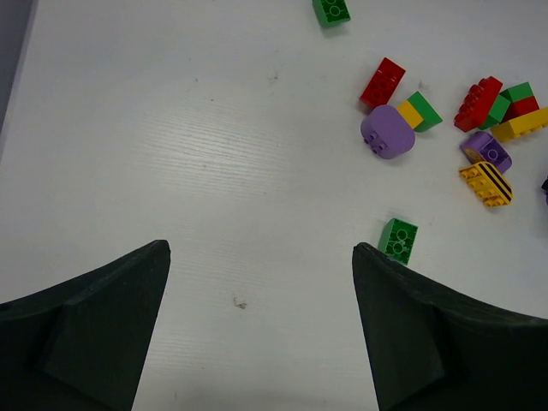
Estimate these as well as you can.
Answer down or up: on screen, which way is the purple brick seen at 387,133 from the green lego seen at 398,235? -> up
Quick one: the purple brick seen at 387,133 wider than 1.1 inches? -> Yes
Picture the camera frozen in place: which way must the purple brick seen at 387,133 move to reach the horizontal centre of the image? -> left
To get the green lego seen at 398,235 to the horizontal middle of the wrist-camera image, which way does it need to be moved sideways? -> left
